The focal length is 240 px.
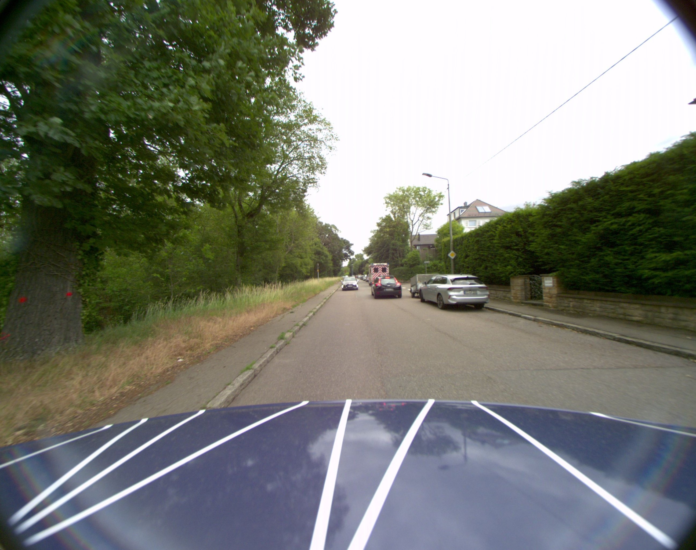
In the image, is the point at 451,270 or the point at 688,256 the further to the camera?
the point at 451,270

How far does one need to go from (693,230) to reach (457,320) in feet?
17.7

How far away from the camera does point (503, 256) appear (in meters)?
10.8

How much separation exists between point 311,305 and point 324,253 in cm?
3596

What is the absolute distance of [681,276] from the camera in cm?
511

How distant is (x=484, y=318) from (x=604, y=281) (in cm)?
330

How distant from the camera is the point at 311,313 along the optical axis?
1048cm

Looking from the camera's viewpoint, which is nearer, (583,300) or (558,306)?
(583,300)

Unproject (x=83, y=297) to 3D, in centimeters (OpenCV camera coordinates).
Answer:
(-534, 40, 491)

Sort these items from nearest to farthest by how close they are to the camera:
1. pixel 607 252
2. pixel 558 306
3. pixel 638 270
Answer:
pixel 638 270 < pixel 607 252 < pixel 558 306

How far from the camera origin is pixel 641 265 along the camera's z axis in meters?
5.94

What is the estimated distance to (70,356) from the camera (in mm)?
4420

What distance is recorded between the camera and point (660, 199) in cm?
550

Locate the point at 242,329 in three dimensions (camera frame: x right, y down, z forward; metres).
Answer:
(-3.08, 1.48, 7.05)

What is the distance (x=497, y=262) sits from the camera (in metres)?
11.2

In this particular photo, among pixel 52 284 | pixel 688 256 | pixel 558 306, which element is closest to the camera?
pixel 52 284

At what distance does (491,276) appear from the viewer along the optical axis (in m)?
12.0

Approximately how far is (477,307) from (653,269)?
5.02 m

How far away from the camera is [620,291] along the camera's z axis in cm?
639

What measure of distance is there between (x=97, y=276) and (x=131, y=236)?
1091 millimetres

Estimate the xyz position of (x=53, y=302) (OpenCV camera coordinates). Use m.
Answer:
(-5.43, 0.46, 4.49)

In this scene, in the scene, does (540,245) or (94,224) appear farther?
(540,245)

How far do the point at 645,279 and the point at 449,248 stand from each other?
39.0 feet
